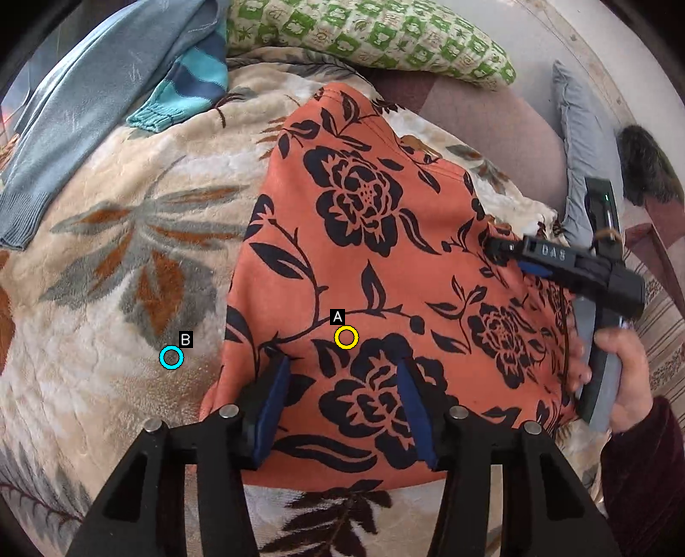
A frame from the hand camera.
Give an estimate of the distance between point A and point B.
My estimate is 8.4 cm.

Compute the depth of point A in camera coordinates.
12.3 cm or so.

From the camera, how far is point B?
About 10.1 cm.

